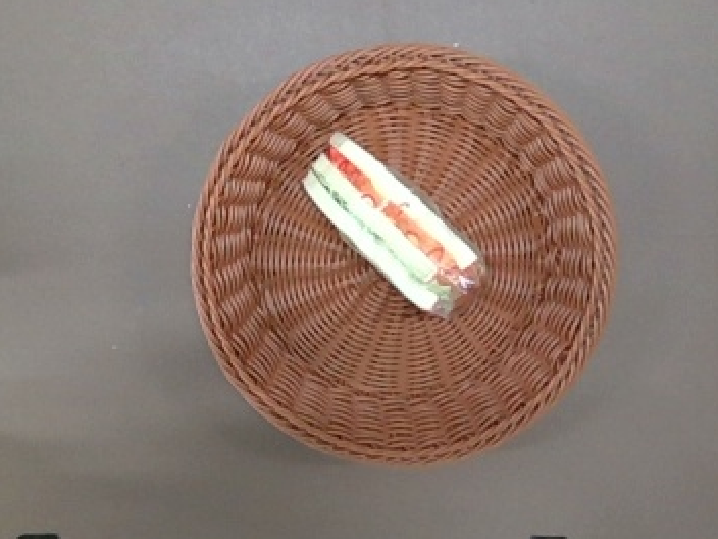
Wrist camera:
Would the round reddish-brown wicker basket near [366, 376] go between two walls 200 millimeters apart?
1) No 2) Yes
1)
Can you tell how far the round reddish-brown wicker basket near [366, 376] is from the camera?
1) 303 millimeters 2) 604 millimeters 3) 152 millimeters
2)
